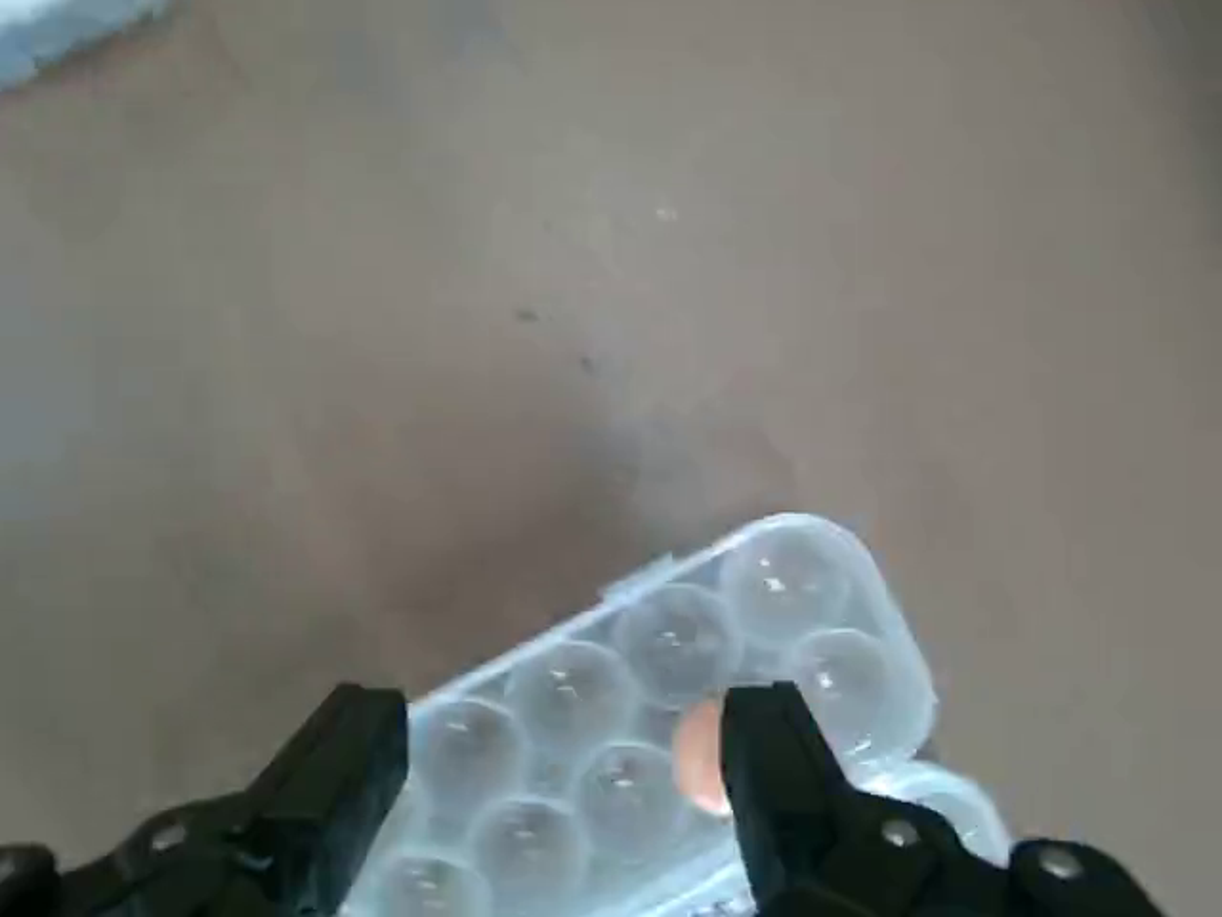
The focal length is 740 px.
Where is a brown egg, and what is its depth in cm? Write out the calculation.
Position in the image: (697, 736)
Edge pixels: (694, 706), (703, 808)
Apparent span = sqrt((703 - 694)^2 + (808 - 706)^2) = 102 px
Actual span ≈ 3.7 cm
Depth = focal length * actual span / apparent span = 740 * 3.7 / 102 = 26.8 cm
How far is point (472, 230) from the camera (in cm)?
30.4
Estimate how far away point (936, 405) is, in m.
0.311
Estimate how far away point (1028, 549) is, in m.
0.315
